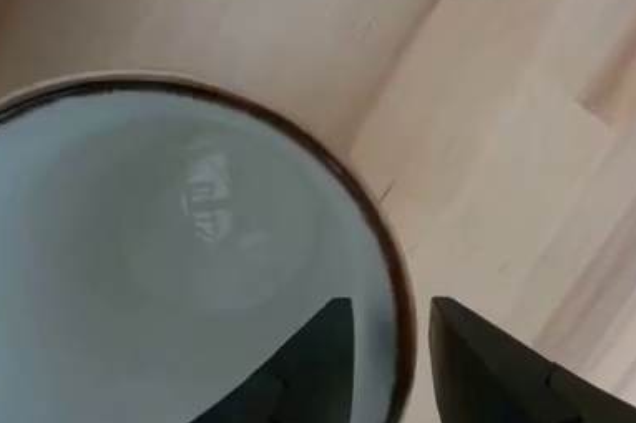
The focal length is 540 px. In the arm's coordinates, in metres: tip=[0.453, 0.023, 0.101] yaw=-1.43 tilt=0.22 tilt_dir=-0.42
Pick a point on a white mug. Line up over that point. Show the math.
White mug: pixel (206, 213)
Where the gripper would land: (342, 225)
Offset right in the picture: about -0.049 m
Offset up in the picture: about 0.010 m
Picture right, in the arm's axes = (cos(yaw), sin(yaw)) = (cos(-1.43), sin(-1.43)) = (0.140, -0.990)
Picture up, in the arm's axes = (-sin(yaw), cos(yaw)) = (0.990, 0.140)
Move = offset right * picture right + offset up * picture up = -0.049 * (0.140, -0.990) + 0.010 * (0.990, 0.140) = (0.003, 0.050) m
Target = tip + move = (0.453, 0.023) + (0.003, 0.050) = (0.456, 0.073) m
Distance to move = sqrt(0.003^2 + 0.050^2) = 0.050 m
Already lined up (within 0.02 m)? 0.050 >= 0.02, so no
